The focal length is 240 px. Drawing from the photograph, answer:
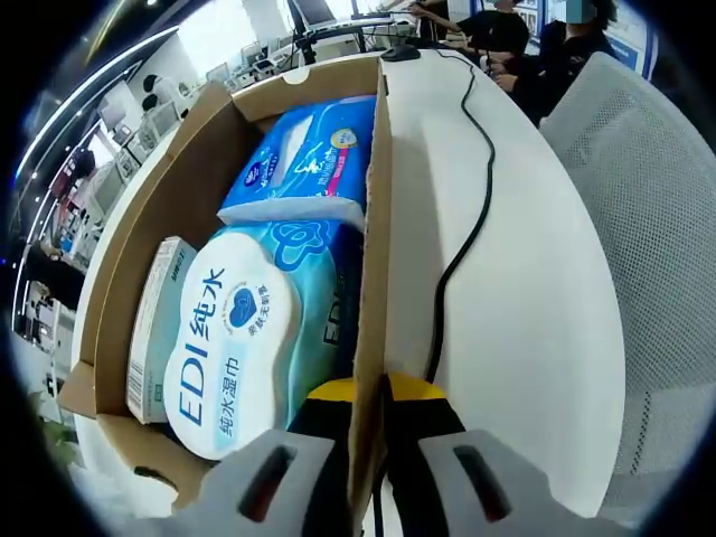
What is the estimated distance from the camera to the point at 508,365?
11.0cm

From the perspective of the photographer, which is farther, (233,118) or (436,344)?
(233,118)

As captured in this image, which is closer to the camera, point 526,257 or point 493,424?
point 493,424

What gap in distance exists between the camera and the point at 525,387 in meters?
0.102

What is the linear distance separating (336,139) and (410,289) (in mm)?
101

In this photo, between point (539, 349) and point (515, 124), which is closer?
point (539, 349)

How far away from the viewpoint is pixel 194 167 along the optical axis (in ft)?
0.440

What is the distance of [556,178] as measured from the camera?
0.161m

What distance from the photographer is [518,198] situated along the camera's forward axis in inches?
6.17

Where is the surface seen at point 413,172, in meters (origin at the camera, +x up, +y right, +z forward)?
(0.083, 0.034, 0.183)

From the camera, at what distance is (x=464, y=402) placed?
107 millimetres

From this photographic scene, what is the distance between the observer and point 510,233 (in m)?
0.145

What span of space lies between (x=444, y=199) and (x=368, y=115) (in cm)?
8.4

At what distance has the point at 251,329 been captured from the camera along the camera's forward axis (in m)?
0.079

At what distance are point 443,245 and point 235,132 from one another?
0.215 meters

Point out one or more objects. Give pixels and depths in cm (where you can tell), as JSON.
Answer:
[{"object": "black cable", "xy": [468, 242]}, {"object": "slim carton", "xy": [154, 324]}, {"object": "blue soft pack", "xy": [304, 156], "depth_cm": 12.5}]

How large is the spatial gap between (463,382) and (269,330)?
3.97 inches

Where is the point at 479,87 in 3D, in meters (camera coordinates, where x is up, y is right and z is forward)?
(0.291, 0.169, 0.259)
